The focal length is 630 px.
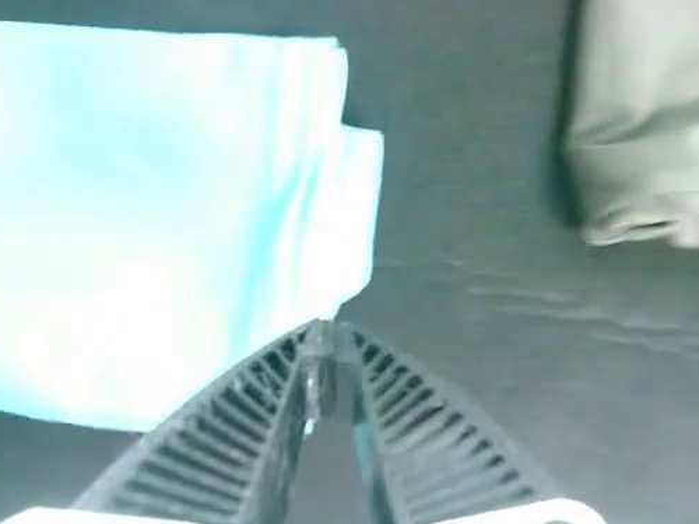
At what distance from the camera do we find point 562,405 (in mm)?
242

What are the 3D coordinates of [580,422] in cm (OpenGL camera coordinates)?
(8.9, -6.2, -24.1)

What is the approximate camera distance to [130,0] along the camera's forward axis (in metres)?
0.257

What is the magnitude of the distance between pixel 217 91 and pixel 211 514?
19.6cm

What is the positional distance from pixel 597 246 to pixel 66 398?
209mm

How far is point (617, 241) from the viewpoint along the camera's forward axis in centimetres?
24.2

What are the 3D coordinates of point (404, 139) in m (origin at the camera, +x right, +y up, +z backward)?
(0.022, 0.050, -0.254)

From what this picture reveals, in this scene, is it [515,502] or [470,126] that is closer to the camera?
[515,502]

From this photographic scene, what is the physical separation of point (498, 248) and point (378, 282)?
0.165 ft

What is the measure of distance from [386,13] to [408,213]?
0.086 meters

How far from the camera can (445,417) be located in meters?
0.100

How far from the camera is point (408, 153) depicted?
0.253 m

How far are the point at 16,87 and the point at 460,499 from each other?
0.238 m

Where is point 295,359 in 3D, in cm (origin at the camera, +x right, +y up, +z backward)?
(-1.0, -1.8, -11.9)

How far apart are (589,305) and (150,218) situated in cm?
17.4

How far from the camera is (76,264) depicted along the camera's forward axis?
23.9cm

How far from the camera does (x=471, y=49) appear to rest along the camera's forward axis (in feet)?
0.858

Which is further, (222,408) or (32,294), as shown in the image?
(32,294)

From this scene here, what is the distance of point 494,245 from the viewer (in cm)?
24.9

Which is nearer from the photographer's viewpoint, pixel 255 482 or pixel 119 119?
pixel 255 482

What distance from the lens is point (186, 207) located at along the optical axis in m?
0.243
